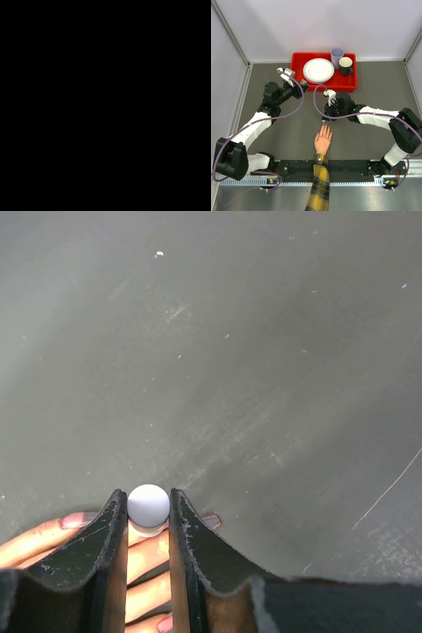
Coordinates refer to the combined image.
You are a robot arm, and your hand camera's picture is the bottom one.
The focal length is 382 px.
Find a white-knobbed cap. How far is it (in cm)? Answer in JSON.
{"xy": [149, 507], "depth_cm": 13.3}
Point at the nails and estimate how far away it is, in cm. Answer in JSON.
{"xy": [75, 520], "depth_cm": 22.2}
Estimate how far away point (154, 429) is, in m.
0.214
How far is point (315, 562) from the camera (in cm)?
18.2
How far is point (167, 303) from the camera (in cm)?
21.0
